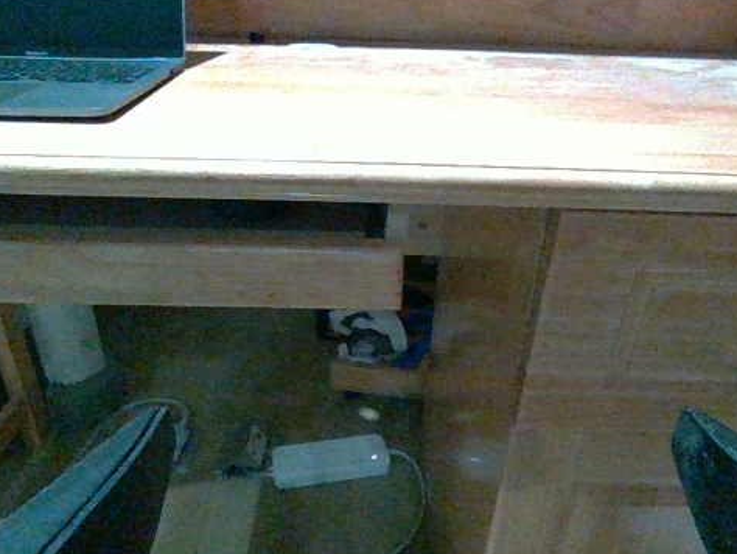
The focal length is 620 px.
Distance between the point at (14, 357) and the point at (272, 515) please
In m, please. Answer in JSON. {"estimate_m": 0.502}
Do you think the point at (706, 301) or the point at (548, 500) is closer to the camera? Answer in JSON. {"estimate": "point at (706, 301)"}
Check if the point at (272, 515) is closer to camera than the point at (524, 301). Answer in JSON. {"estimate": false}
